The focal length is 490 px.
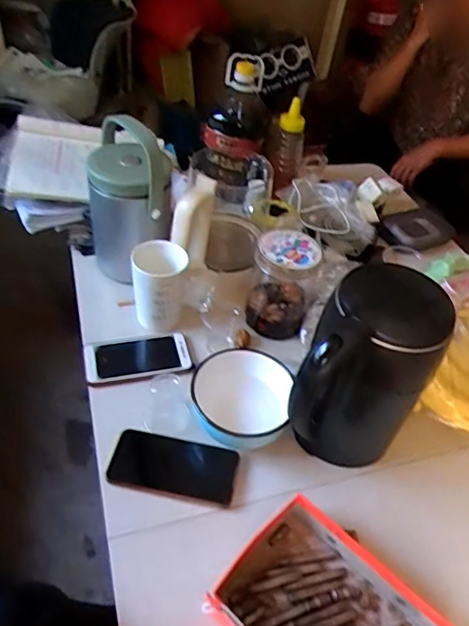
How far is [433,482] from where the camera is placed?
2.154ft

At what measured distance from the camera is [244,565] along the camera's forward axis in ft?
1.779

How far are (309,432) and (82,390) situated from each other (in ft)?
2.335

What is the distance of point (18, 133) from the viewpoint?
104.4 cm

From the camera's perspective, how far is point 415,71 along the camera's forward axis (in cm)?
134.9

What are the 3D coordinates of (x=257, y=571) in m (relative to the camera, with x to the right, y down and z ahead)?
(0.025, 0.283, 0.538)

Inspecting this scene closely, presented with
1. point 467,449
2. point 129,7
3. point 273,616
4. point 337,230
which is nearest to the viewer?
point 273,616

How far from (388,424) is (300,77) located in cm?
201.6

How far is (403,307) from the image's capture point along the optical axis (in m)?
0.517

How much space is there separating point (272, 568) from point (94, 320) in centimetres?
43.8

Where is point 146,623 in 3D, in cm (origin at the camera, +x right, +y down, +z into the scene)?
(-9.0, 31.6, 50.0)

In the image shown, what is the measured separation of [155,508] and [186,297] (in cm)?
34.0

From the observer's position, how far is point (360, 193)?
1.058 m

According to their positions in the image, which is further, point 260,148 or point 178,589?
point 260,148

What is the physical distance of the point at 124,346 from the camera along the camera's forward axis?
750 mm

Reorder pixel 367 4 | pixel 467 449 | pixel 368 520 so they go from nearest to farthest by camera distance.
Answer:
1. pixel 368 520
2. pixel 467 449
3. pixel 367 4

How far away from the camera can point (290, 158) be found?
1.042 m

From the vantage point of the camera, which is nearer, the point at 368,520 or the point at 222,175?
the point at 368,520

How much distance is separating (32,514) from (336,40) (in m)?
2.218

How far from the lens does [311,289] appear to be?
0.789 m

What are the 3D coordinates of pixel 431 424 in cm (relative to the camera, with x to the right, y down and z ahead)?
(28.1, 15.9, 69.7)

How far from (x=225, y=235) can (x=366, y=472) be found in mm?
483

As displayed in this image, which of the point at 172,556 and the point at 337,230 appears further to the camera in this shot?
the point at 337,230
